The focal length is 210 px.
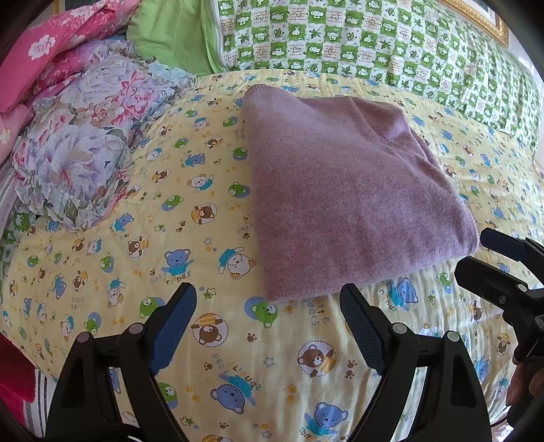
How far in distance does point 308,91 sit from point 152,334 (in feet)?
1.419

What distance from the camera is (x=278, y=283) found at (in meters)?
0.155

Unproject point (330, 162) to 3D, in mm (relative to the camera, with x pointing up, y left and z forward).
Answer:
(59, -55, 173)

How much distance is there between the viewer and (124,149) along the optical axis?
0.307m

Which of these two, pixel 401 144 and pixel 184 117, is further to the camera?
pixel 184 117

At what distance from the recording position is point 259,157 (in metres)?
0.190

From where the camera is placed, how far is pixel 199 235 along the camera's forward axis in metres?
0.219

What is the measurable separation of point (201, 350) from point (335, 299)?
0.405 ft

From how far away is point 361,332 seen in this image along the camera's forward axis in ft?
0.274

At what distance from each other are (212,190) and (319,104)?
0.672ft

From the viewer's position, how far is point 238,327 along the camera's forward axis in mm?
160

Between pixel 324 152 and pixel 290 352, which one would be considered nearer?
pixel 290 352

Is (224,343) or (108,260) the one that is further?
(108,260)

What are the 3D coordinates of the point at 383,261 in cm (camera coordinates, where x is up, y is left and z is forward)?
(-2.7, -9.4, 15.2)

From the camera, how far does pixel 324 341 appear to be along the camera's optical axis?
0.149 m

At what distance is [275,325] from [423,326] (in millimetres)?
145

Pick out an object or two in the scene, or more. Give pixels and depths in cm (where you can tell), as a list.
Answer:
- yellow bear-print bedsheet (143,258): 20.2 cm
- green pillow (170,37)
- floral pillow (85,143)
- green checked quilt (374,44)
- folded purple knit sweater (343,190): 16.1 cm

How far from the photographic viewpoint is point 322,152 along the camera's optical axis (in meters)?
0.182
